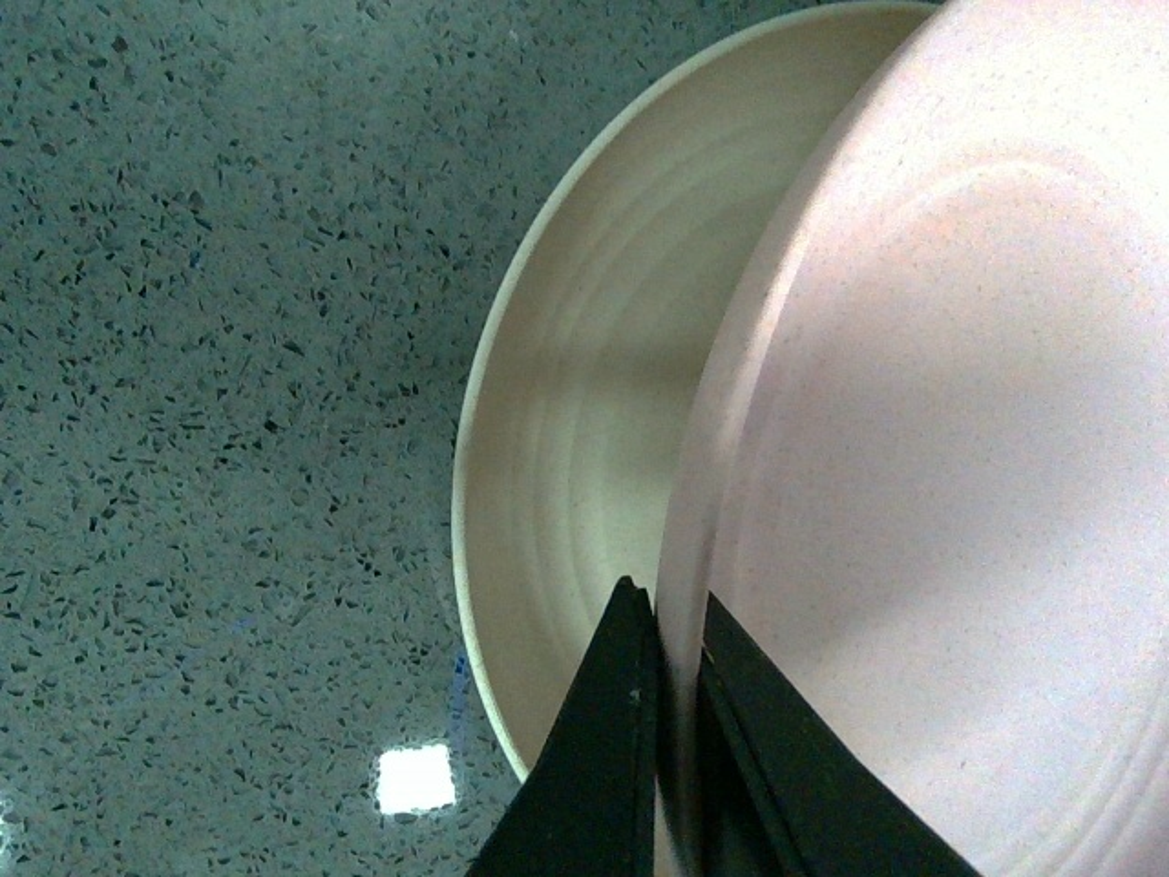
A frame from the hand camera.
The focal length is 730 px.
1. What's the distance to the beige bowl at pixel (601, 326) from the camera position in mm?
162
